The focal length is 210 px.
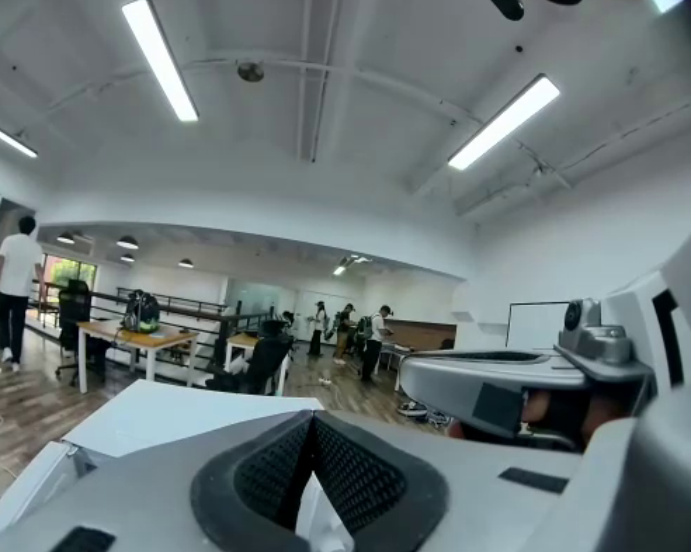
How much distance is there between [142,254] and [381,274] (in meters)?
5.875

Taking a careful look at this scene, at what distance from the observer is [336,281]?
4.897m

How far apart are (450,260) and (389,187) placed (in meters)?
1.483

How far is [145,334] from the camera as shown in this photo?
1.420 meters

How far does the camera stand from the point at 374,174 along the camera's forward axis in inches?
127.43

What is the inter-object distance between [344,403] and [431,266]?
2437 millimetres

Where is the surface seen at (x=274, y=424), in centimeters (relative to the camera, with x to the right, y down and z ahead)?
(-3.0, 6.7, 7.7)

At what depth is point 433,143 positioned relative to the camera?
2.505m

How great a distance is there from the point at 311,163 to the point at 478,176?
2.398 m

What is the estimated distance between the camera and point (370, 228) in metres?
3.082

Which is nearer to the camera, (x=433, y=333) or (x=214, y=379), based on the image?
(x=214, y=379)

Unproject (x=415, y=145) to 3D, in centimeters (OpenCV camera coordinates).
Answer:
(93.3, -170.5, 260.4)

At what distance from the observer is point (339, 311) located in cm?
475.4

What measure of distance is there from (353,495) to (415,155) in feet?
11.104

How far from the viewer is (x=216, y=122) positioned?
2348 millimetres

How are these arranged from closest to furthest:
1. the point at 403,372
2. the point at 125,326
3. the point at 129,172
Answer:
the point at 403,372
the point at 125,326
the point at 129,172

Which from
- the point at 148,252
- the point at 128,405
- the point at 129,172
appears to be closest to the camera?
the point at 128,405

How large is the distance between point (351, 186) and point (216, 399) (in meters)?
3.212

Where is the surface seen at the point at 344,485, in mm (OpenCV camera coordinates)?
(3, 87, 64)

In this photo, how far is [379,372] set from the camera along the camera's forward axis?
4.720 meters

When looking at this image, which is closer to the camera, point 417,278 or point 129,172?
point 129,172

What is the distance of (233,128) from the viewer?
250.1 centimetres

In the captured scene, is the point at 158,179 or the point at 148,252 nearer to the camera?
the point at 158,179
